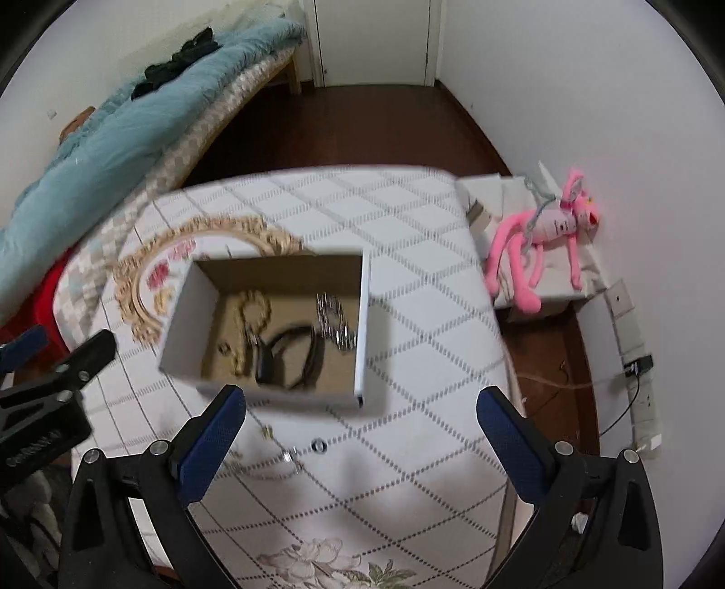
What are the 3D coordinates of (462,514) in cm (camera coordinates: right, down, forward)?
(9.2, 18.6, 19.0)

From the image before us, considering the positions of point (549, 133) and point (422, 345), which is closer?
point (422, 345)

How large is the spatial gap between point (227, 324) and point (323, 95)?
2.00 m

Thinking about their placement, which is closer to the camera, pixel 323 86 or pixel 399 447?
pixel 399 447

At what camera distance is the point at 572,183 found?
0.52 meters

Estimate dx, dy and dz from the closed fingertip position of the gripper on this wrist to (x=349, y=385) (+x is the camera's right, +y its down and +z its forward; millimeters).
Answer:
(-12, 35, 121)

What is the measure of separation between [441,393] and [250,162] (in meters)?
1.36

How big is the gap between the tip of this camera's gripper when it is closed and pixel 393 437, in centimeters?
13.0

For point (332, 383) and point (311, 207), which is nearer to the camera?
point (332, 383)

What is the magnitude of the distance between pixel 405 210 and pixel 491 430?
0.32 meters

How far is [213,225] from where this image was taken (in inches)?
14.11

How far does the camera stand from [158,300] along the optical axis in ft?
1.00

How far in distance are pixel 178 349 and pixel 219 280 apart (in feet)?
0.29

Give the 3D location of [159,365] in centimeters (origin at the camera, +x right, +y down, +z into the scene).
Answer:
(-17.3, 5.0, 19.1)

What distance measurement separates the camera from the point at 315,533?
0.615 ft

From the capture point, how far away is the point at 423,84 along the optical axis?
164.5cm

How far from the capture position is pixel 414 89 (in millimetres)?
1615

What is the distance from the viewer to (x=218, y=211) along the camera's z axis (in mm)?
372

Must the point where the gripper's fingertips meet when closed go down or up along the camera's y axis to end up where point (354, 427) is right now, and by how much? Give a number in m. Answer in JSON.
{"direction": "down", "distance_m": 0.071}

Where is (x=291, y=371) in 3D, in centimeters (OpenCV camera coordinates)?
(-6.7, 6.1, 25.8)

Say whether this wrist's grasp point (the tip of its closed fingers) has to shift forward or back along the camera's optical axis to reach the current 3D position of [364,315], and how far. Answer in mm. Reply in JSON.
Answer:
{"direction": "forward", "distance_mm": 78}

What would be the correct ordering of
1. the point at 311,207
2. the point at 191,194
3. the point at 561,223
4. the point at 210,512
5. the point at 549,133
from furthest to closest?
the point at 549,133
the point at 561,223
the point at 191,194
the point at 311,207
the point at 210,512

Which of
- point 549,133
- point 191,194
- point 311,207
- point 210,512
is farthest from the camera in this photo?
point 549,133

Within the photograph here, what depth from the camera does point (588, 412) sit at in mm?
548

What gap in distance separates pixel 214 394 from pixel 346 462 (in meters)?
0.15

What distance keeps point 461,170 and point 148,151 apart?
46.37 inches

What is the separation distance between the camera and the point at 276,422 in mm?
238
